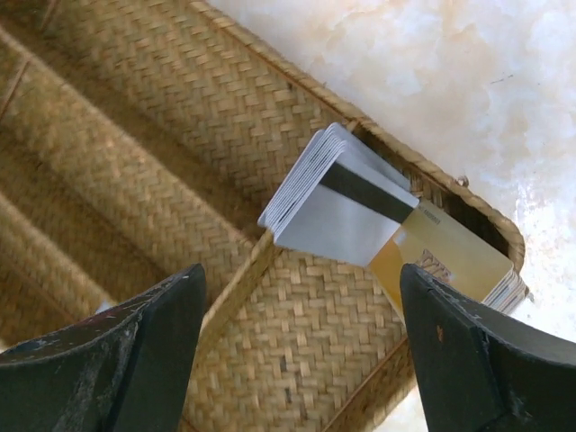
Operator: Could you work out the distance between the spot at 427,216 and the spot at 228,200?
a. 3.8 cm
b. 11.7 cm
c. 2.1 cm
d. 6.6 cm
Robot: b
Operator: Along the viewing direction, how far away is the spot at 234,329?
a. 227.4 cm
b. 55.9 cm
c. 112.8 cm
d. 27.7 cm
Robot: d
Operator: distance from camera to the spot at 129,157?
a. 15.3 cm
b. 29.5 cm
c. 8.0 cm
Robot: b
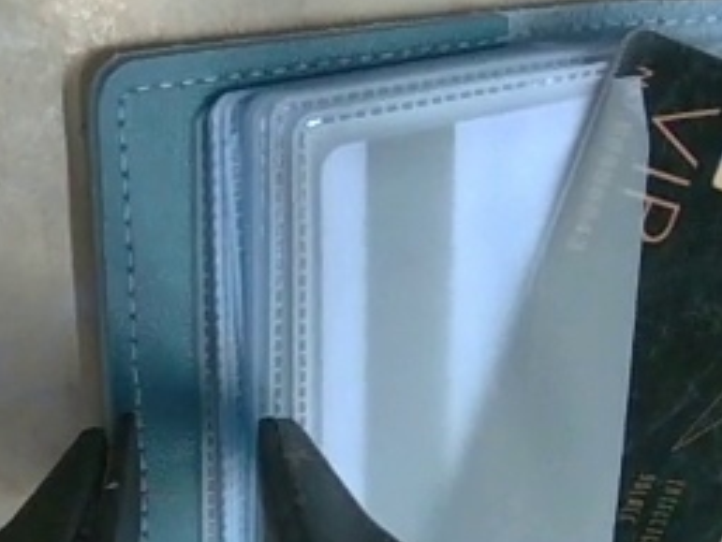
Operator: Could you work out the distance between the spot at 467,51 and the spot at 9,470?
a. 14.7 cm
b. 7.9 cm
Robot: b
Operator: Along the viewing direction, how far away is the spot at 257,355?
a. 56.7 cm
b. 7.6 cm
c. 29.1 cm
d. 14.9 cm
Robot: d
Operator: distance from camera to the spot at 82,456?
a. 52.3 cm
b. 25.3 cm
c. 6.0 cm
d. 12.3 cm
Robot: d
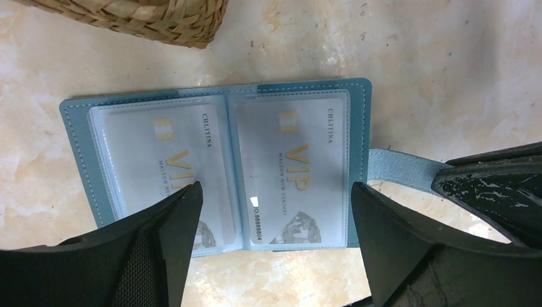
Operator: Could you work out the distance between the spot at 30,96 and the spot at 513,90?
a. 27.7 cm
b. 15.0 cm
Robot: a
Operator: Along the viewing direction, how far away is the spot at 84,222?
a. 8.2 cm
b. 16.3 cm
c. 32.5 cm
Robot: b
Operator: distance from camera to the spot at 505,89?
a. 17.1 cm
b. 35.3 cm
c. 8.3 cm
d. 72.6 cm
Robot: a
